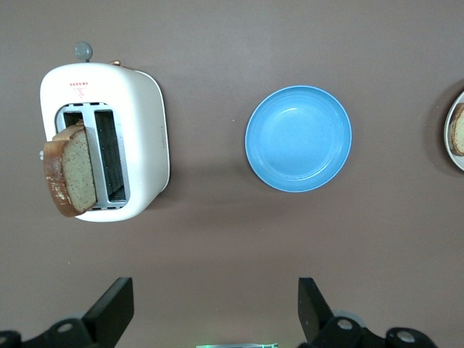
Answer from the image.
Please work out how wide the blue plate is. Give it in cm.
Answer:
~19.7 cm.
What's the distance to the slice at column 67, row 156 from the camera position (cm)?
Answer:
~32.9 cm.
I need to know which of the toaster and the blue plate is farther from the camera.
Answer:
The blue plate.
Give an estimate of the distance between the slice at column 67, row 156 and the blue plate at column 299, row 130. Give it in cm.
Answer:
~38.5 cm.
